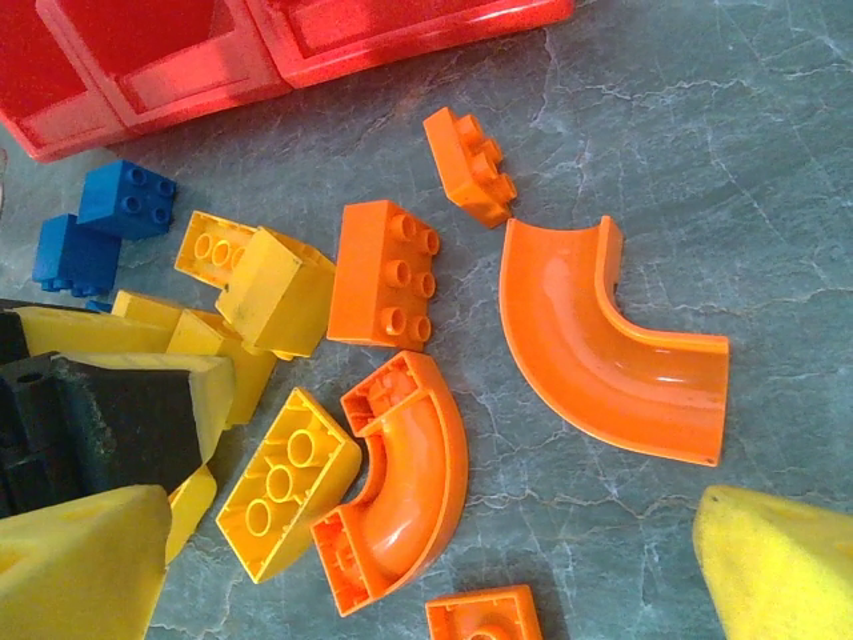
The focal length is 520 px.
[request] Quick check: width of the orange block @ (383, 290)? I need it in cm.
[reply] 3.5 cm
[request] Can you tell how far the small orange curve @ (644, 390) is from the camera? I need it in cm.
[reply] 14.1 cm
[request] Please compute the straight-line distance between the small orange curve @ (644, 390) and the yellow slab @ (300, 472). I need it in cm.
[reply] 12.0 cm
